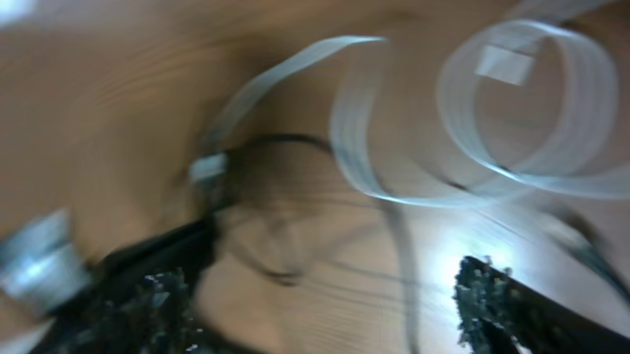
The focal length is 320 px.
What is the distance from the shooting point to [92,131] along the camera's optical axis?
713 millimetres

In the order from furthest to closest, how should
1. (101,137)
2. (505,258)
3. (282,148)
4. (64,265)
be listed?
(101,137) → (282,148) → (505,258) → (64,265)

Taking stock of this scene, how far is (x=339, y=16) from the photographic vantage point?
0.846ft

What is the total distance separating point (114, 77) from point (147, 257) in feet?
1.535

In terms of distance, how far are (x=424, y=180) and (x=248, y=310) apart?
326 mm

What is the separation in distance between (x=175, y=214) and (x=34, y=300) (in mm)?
342

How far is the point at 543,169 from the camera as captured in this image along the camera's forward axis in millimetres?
191

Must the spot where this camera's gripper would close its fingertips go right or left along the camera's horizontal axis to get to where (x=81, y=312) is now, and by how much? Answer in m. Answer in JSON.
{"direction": "left", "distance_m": 0.145}

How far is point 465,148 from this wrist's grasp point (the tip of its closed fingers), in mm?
170

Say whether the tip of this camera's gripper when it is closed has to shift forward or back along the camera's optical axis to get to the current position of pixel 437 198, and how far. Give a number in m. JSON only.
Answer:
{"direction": "forward", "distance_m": 0.143}

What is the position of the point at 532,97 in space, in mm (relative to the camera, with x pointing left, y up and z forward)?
(-130, 46, 187)

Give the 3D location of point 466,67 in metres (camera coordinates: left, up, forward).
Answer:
(-0.100, 0.071, 0.207)

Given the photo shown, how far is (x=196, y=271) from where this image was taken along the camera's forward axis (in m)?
0.263

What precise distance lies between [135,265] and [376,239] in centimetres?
19.3

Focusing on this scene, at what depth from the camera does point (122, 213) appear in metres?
0.695

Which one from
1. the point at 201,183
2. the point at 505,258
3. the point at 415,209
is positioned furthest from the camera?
the point at 201,183

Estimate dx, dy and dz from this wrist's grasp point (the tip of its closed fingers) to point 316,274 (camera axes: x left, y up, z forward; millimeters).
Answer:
(-5, -71, 246)

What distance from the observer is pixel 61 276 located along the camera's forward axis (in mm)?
195

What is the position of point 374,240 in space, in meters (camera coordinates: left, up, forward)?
(-0.055, -0.057, 0.283)

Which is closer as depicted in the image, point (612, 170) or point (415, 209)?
point (612, 170)

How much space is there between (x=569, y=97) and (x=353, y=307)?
246mm

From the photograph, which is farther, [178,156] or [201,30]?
[178,156]

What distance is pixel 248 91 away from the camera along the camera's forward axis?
13.68 inches

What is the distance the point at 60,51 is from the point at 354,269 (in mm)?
851

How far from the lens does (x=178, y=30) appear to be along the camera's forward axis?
1.342 feet

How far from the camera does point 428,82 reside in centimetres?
22.4
